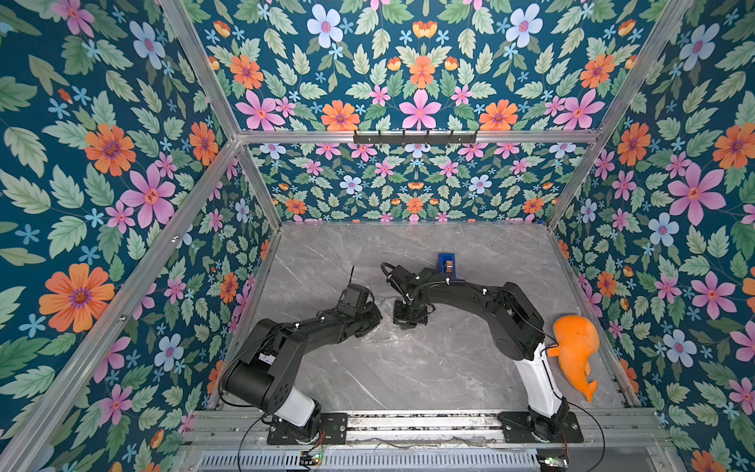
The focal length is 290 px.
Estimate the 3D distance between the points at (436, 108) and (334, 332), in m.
0.721
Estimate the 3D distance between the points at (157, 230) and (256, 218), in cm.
47.4
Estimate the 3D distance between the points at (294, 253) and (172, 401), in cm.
56.9
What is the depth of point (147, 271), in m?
0.602
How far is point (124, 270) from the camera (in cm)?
59.5
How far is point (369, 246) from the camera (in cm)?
115.8
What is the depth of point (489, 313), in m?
0.532
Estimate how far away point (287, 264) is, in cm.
109.7
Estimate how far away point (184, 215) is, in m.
0.709
